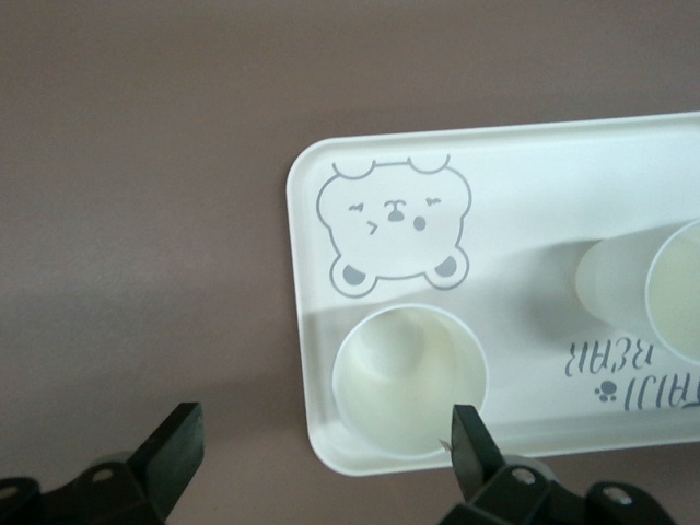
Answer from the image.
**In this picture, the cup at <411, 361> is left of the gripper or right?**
right

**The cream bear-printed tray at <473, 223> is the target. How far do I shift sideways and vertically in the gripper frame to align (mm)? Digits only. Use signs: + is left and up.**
-90, 81

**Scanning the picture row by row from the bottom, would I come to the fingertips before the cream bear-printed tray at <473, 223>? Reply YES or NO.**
YES

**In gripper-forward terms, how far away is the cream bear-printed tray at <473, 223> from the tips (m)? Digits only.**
0.128

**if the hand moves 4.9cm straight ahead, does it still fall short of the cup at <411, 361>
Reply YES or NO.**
YES

